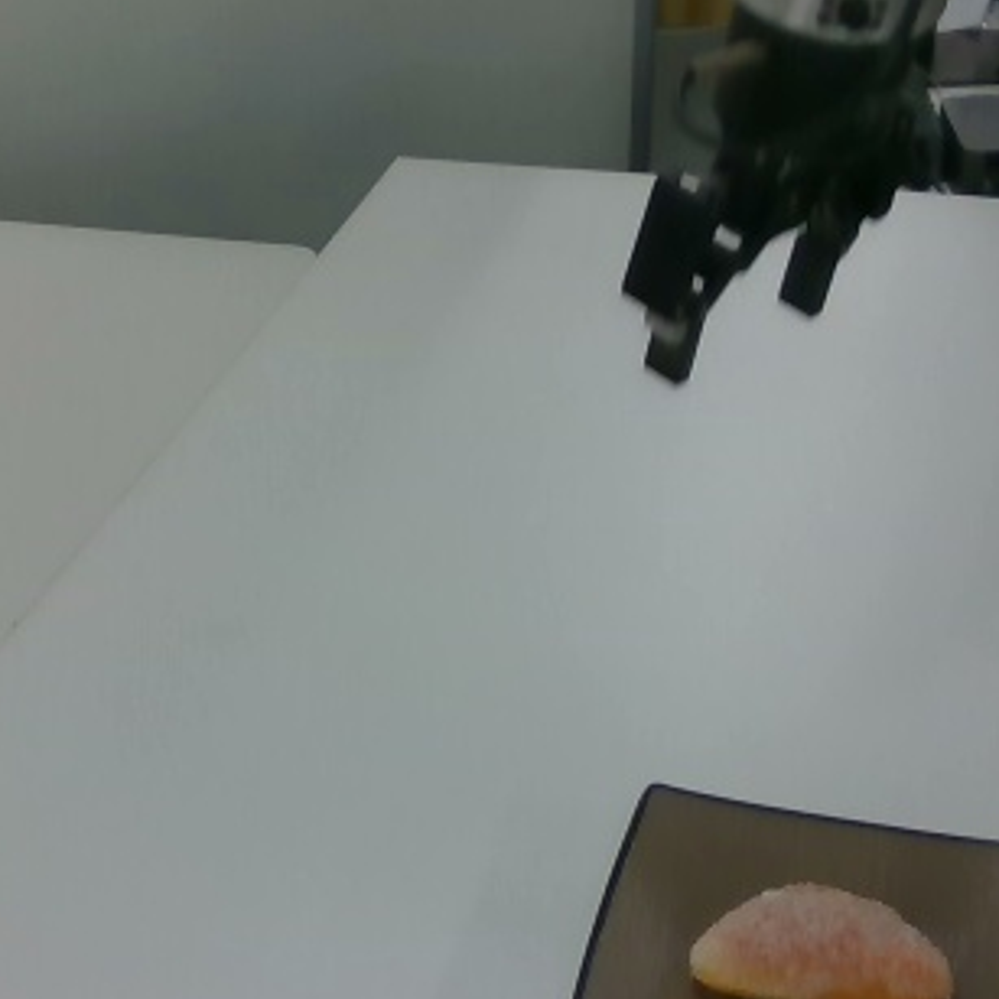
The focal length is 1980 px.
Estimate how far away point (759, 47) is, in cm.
79.2
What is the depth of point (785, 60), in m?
0.78
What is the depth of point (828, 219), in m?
0.88
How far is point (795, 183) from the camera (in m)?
0.84
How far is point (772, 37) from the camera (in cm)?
80.1
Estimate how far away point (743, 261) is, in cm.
84.5
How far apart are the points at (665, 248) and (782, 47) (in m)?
0.09
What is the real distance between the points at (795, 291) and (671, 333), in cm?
10.1
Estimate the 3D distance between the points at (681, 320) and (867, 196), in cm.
12.3
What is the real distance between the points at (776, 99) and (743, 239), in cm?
6.6
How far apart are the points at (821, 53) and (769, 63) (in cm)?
2.1
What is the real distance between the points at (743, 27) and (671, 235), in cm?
8.6
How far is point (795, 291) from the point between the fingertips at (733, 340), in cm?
4.5
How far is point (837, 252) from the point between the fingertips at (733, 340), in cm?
6.0
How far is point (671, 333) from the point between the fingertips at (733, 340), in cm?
6.3
